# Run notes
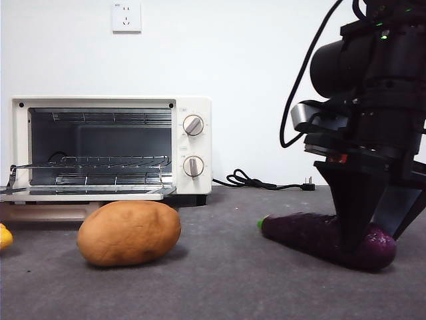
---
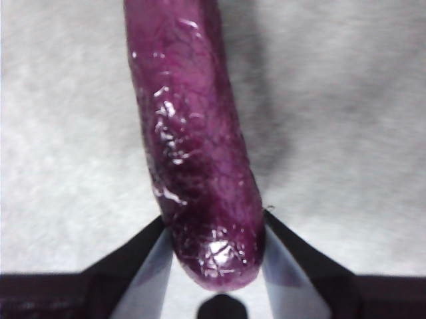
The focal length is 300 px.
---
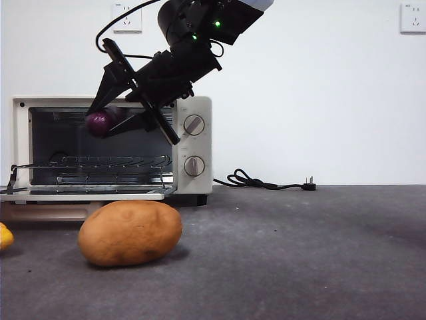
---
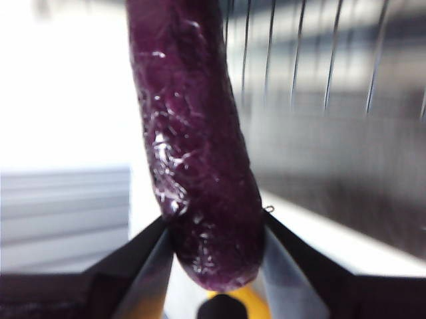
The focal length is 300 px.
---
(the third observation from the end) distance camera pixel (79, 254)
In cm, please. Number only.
17.0
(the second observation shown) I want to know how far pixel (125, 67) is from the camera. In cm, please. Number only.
13.2
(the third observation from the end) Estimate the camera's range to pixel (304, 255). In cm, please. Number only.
7.9
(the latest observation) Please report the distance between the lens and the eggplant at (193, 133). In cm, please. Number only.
9.8
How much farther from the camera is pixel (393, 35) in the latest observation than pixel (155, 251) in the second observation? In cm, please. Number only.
10.8
